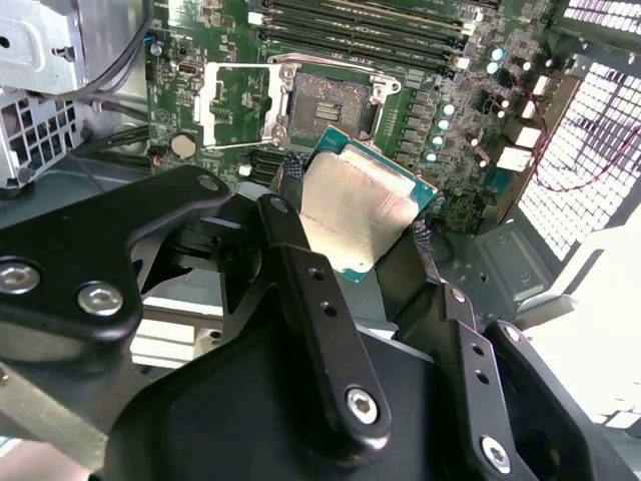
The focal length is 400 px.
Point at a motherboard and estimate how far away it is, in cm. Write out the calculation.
Location: (417, 77)
Opposite edges: (150, 116), (532, 116)
Size in the image = 532 - 150 = 382 px
True size ≈ 30.0 cm
Depth = focal length * true size / size in the image = 400 * 30.0 / 382 = 31.4 cm
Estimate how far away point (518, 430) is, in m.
0.094
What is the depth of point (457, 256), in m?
0.343
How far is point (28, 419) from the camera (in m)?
0.060
